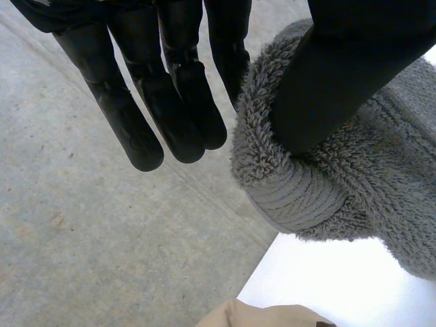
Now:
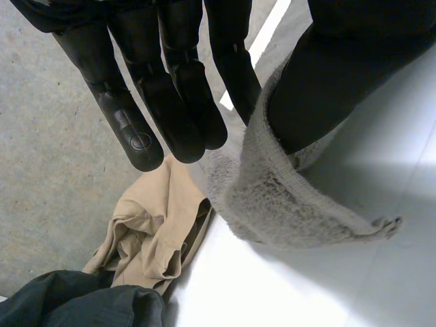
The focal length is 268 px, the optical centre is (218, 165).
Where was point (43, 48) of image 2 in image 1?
[125, 174]
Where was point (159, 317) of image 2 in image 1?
out of view
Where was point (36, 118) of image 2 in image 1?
[102, 238]
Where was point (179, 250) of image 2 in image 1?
out of view
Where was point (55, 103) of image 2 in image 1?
[122, 224]
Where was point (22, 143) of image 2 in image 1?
[82, 262]
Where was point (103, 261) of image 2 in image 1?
out of view
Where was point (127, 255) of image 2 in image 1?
out of view
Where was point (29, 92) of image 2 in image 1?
[103, 212]
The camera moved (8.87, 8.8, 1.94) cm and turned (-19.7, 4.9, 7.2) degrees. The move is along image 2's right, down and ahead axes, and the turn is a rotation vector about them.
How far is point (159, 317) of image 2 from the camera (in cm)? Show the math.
Same point in image 1: out of view, so can't triangulate
Estimated depth ≈ 26.3 cm
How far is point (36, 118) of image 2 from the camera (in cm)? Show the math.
Same point in image 1: (102, 238)
Lens distortion: small
With the camera's turn undone = (102, 238) rotated by (19.7, -4.9, -7.2) degrees = (84, 161)
Shift in x = 84 - 36 = 48 px
Pixels from centre = 84 - 218 = -134 px
Depth = (focal length * move right - pixels from centre * move ahead) / shift = (268 * 8.87 - (-134) * 1.94) / 48 = (2377.16 - (-259.96)) / 48 = 2637.12 / 48 = 54.9 cm
